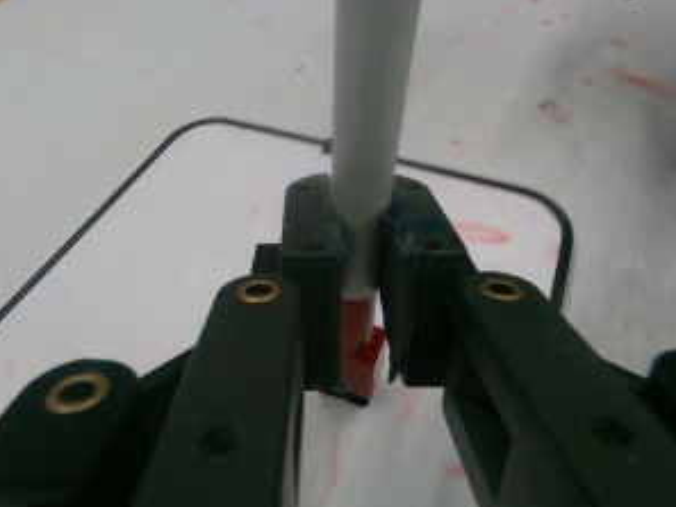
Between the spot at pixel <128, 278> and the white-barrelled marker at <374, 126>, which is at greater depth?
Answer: spot at pixel <128, 278>
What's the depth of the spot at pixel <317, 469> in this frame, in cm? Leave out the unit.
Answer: 12.2
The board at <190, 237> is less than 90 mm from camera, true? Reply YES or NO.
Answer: NO.
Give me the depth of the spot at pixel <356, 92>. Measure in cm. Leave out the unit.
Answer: 7.9
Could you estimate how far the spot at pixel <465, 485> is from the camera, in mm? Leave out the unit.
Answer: 118
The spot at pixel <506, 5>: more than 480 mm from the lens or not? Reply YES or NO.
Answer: NO.
